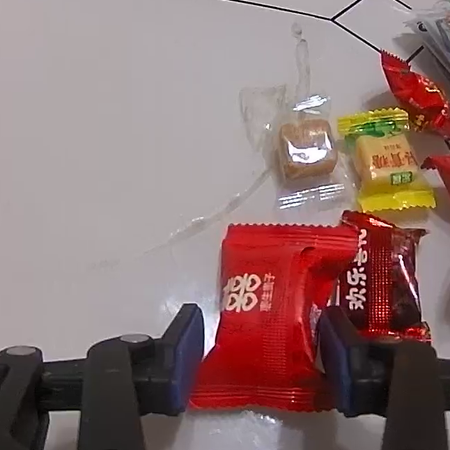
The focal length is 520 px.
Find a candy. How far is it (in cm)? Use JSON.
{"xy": [391, 181], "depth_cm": 19.8}
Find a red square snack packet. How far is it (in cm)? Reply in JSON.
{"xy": [278, 272], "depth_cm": 15.5}
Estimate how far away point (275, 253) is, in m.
0.159
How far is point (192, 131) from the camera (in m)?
0.217
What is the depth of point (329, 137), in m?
0.204
